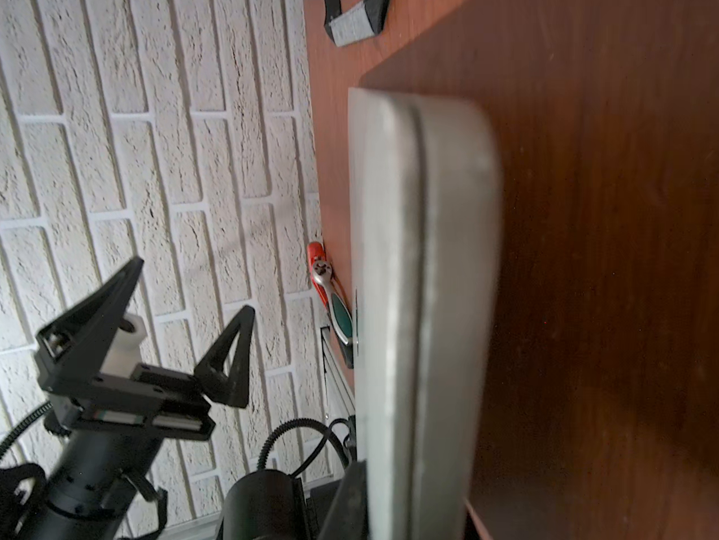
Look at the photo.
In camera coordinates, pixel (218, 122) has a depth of 0.55 meters.
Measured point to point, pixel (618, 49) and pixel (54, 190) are 0.61 meters apart.
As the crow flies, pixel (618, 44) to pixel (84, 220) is 0.61 meters.
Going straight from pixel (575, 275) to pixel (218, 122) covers 0.55 meters.
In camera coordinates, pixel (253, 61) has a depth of 0.55 meters.
